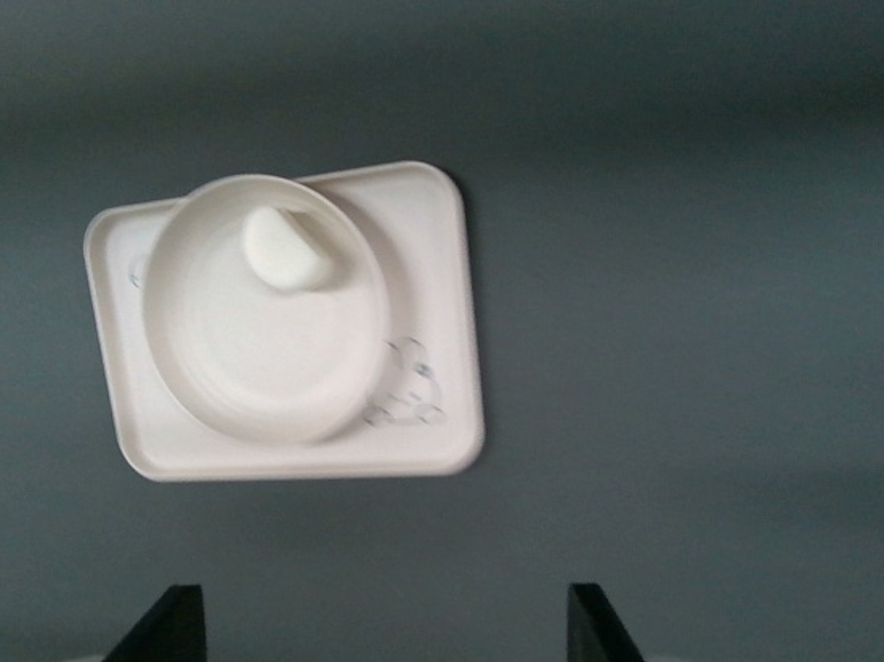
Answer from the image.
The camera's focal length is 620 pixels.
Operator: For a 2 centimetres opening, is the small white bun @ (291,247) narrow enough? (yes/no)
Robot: No
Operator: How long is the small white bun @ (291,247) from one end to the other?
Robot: 6.8 centimetres
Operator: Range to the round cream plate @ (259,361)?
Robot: 47.8 centimetres
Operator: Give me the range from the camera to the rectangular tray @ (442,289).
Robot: 43.5 centimetres
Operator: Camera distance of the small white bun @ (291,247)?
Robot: 44.0 centimetres
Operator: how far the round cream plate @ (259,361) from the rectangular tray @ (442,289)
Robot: 15.3 centimetres
